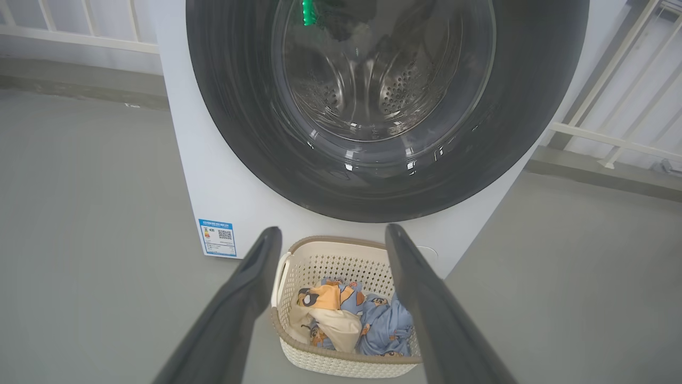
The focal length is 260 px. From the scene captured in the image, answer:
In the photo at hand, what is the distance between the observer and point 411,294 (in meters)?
0.084

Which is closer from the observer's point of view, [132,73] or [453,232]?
[453,232]

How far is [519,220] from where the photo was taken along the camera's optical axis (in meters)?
0.908

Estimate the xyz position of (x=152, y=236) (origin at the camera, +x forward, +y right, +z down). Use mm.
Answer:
(605, -431, 117)

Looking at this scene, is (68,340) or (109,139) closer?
(68,340)

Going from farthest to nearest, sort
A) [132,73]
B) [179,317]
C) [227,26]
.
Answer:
[132,73], [179,317], [227,26]

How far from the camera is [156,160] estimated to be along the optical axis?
0.827 metres

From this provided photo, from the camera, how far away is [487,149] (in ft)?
1.247

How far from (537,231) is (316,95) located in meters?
0.893

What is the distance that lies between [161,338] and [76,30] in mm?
1226

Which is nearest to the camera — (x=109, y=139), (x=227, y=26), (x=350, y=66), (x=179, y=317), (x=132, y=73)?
(x=227, y=26)

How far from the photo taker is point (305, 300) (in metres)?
0.463

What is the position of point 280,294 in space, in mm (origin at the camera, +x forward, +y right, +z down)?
(426, -94, 175)

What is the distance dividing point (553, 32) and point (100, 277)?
2.714ft

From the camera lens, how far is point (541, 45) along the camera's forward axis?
0.987 feet

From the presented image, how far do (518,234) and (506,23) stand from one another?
0.751 m

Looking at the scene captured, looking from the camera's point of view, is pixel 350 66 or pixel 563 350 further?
pixel 563 350

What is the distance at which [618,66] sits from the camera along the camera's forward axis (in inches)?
38.71

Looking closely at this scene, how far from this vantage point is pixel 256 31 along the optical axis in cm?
31.8

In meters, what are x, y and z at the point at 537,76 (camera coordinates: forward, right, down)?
(0.318, 0.245, -0.134)

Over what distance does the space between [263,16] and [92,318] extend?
57.2cm

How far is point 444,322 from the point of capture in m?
0.071

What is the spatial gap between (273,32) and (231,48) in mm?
56
